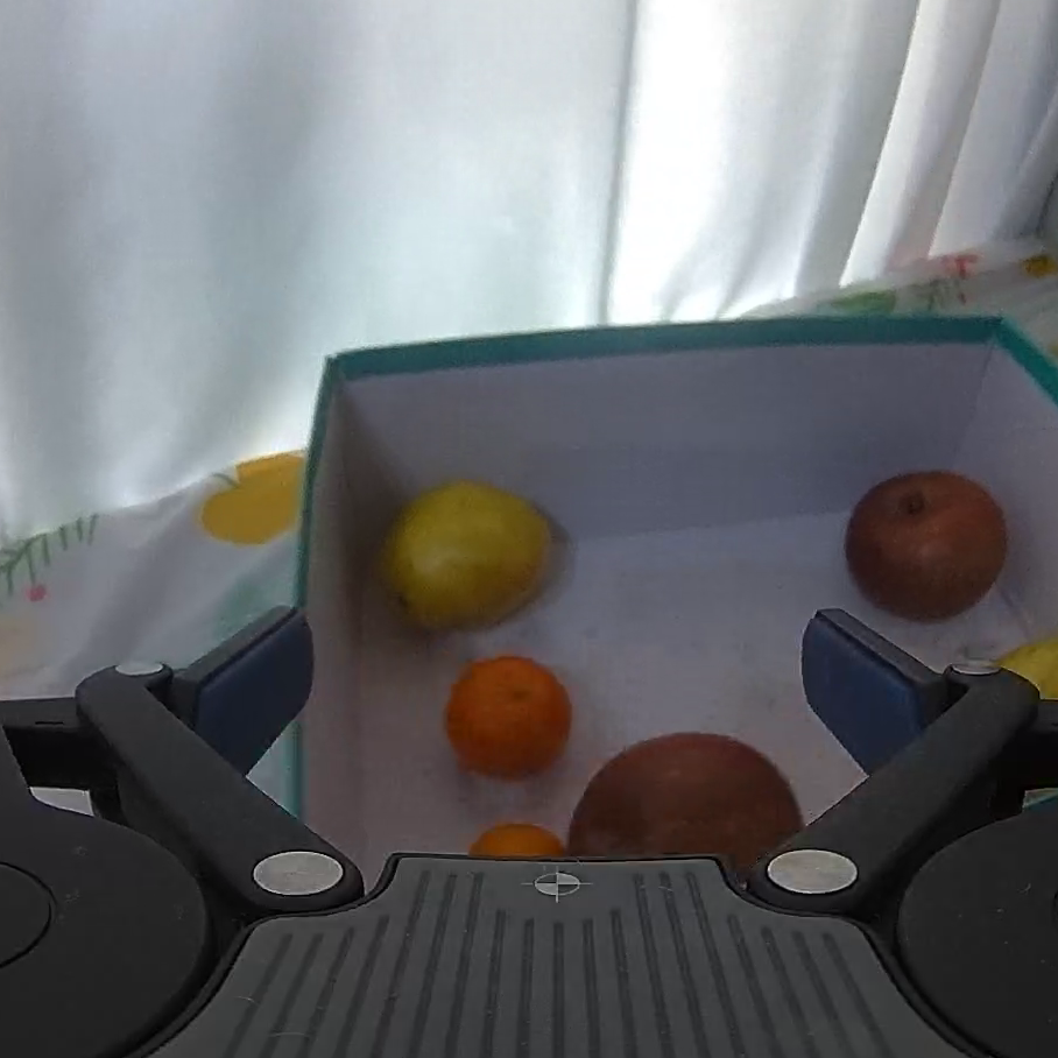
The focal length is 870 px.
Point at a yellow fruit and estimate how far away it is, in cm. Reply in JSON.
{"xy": [464, 557], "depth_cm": 31.0}
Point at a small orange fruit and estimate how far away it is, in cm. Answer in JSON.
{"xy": [508, 710], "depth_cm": 27.4}
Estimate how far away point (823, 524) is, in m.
0.387
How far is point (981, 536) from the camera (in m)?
0.314
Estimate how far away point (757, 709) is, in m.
0.310
